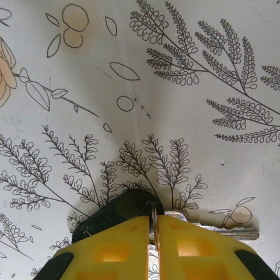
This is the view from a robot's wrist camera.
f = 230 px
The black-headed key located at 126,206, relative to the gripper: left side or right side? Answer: left
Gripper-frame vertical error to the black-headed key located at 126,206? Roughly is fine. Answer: up: 5 mm
